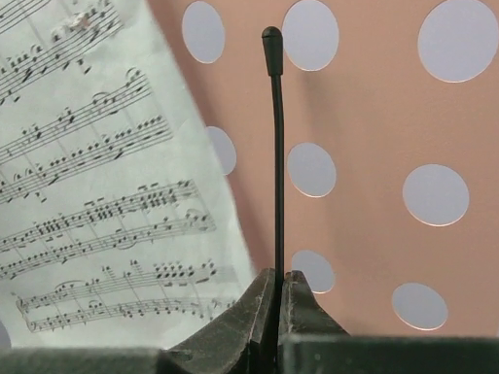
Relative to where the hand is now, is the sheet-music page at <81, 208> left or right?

Left.

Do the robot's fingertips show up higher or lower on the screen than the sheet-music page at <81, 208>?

Lower.

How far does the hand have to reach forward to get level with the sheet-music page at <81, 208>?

About 2.3 in.

